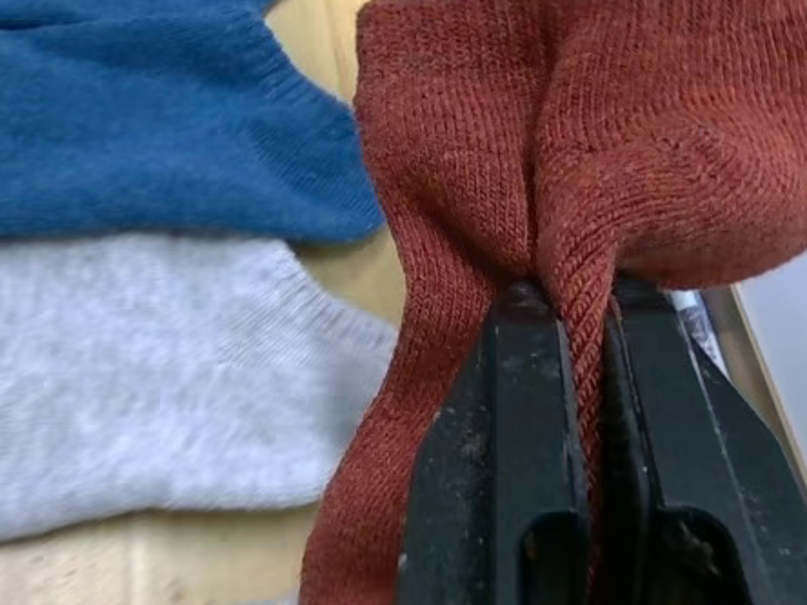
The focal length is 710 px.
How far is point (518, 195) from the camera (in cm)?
9.9
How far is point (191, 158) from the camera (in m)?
0.222
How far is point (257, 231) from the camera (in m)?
0.224
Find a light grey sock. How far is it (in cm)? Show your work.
Location: (131, 371)
Opposite edges: (147, 235), (164, 507)
Size in the image = √((164 − 147)² + (507 − 235)²) = 273 px
Actual size ≈ 7.9 cm
Distance = focal length × actual size / size in the image = 710 × 7.9 / 273 = 20.5 cm
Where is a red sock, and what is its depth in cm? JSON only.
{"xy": [651, 117], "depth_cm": 9.7}
